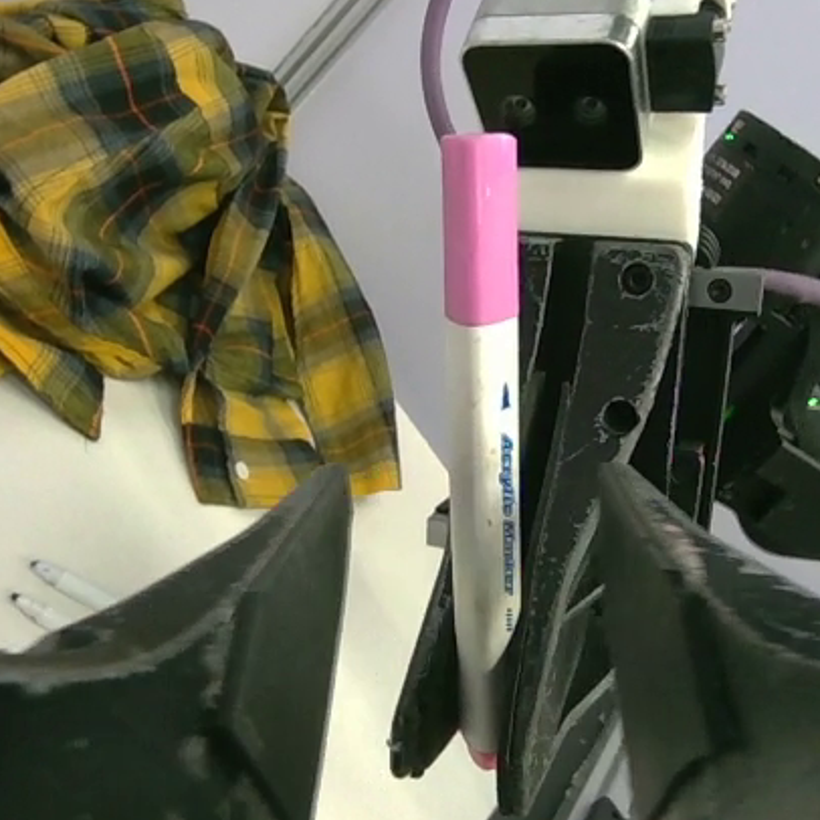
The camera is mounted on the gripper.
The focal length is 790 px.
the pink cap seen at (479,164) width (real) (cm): 1.3
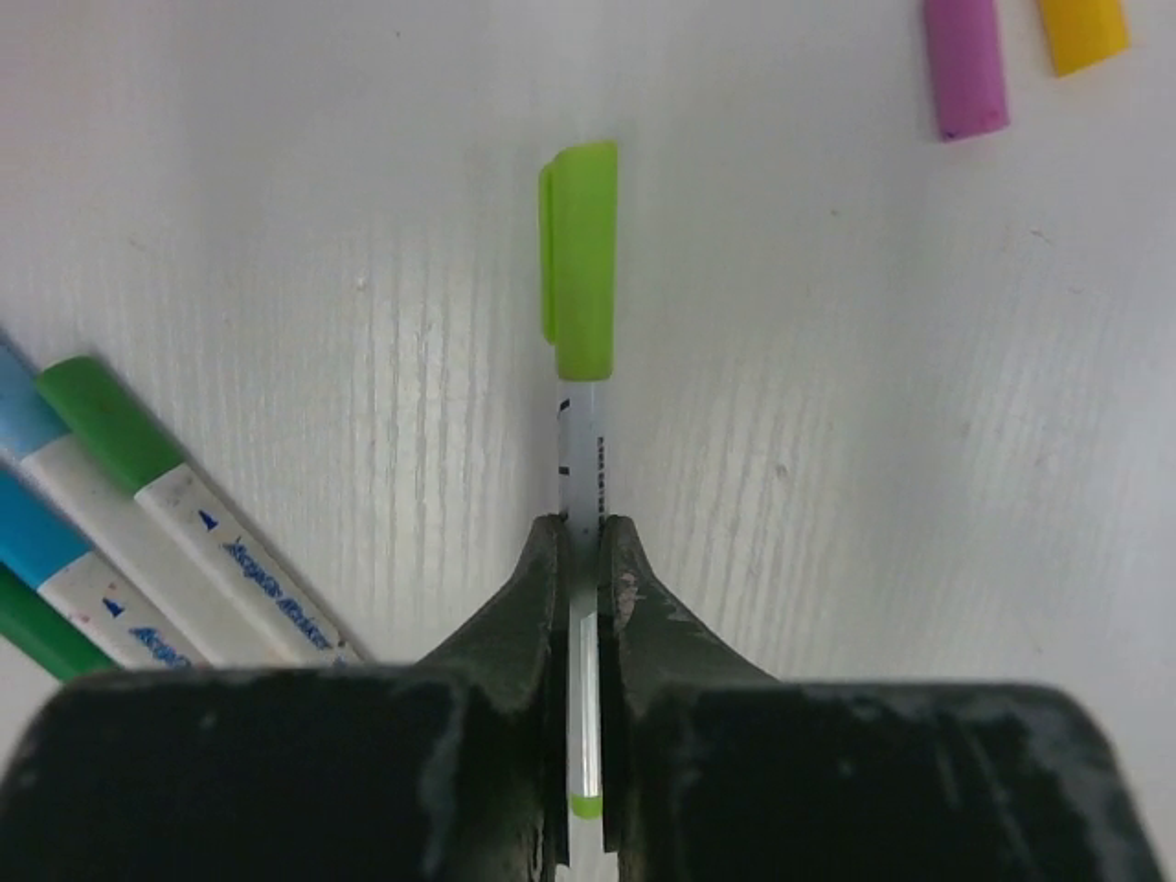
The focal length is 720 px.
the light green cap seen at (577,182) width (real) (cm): 1.5
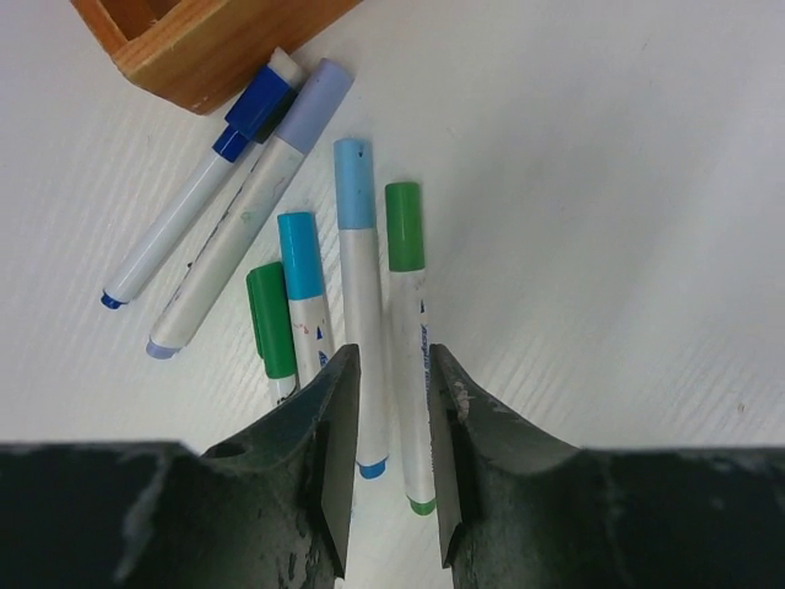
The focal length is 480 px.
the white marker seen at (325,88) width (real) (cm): 1.3
